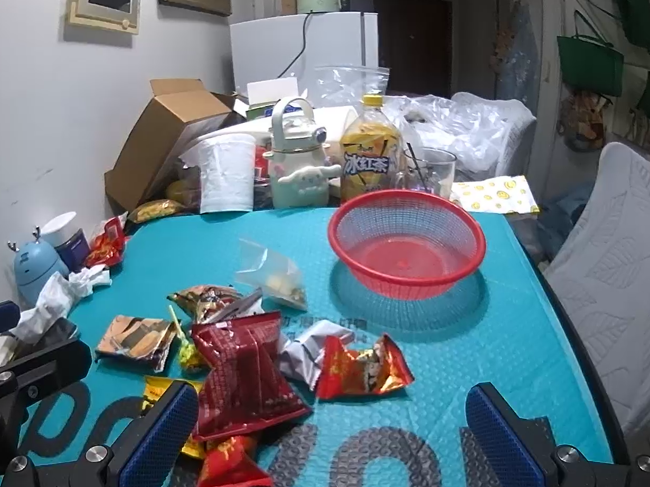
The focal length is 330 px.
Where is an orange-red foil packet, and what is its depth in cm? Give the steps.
Pixel: (376, 370)
Endpoints: (323, 368), (406, 364)
Apparent span = √((406 − 323)² + (368 − 364)²) = 83 px
Real span ≈ 7.0 cm
Depth = focal length × real span ÷ apparent span = 330 × 7.0 ÷ 83 = 27.8 cm
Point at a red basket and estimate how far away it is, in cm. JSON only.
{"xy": [408, 244], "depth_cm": 42.5}
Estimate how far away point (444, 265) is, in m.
0.385
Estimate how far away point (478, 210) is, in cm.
48.9
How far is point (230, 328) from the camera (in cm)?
23.7
